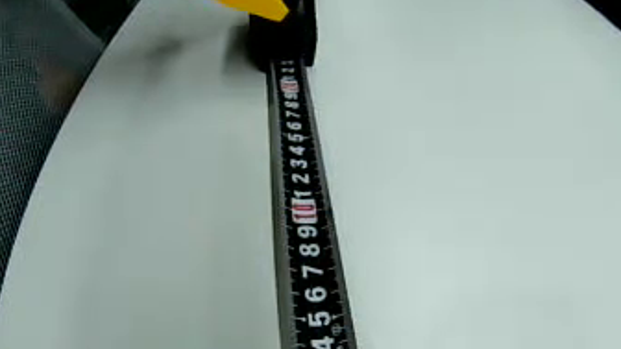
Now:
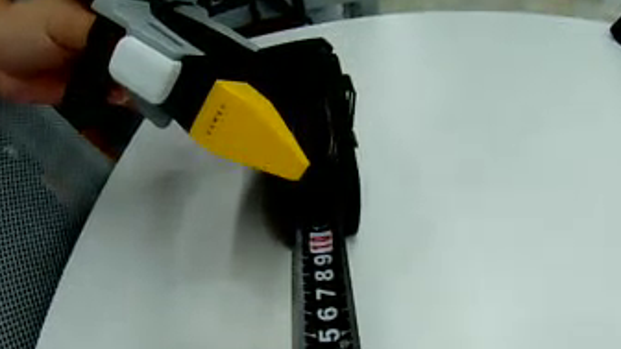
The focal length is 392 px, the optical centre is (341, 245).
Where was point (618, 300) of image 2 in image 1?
[517, 118]
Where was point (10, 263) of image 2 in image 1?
[16, 117]
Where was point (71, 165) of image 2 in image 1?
[69, 44]
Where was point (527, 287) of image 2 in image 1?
[443, 102]
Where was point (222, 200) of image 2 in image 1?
[206, 57]
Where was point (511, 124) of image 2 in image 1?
[438, 15]
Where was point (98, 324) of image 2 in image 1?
[102, 143]
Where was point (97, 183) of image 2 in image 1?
[92, 58]
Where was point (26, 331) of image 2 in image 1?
[26, 173]
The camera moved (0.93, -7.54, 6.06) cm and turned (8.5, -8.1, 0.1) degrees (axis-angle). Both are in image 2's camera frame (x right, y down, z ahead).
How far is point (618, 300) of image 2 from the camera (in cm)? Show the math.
In image 1: (517, 118)
Lens distortion: too large to triangulate
Estimated depth: about 15.4 cm
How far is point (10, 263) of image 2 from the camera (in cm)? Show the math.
In image 1: (16, 117)
Lens distortion: too large to triangulate
Estimated depth: about 19.7 cm
